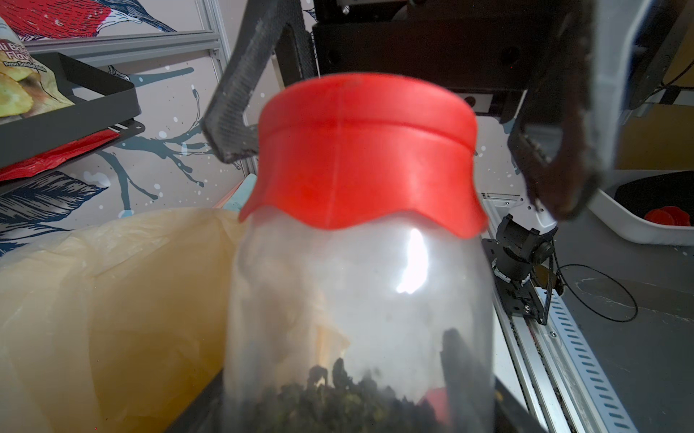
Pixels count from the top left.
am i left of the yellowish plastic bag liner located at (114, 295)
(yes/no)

no

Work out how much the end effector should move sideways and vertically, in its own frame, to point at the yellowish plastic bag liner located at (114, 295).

22.4 centimetres to the left and 8.6 centimetres down

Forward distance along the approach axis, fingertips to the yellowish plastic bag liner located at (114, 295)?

11.4 centimetres

